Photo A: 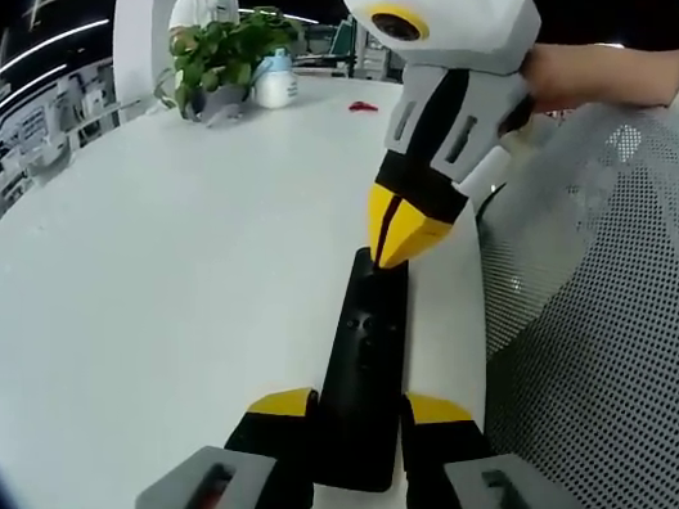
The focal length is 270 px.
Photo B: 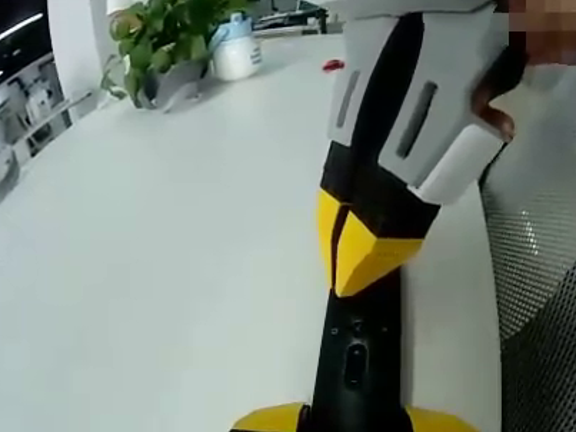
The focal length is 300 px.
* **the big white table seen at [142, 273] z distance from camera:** 22 cm
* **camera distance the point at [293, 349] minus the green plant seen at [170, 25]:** -34 cm
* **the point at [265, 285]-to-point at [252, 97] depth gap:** 30 cm
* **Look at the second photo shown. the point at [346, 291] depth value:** 15 cm
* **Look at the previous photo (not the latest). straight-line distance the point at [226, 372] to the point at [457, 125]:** 18 cm
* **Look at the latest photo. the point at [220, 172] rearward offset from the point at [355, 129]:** 18 cm
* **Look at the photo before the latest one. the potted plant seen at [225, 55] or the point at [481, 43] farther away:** the potted plant seen at [225, 55]
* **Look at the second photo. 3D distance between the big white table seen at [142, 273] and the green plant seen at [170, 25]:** 53 cm
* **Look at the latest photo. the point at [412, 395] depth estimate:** 12 cm
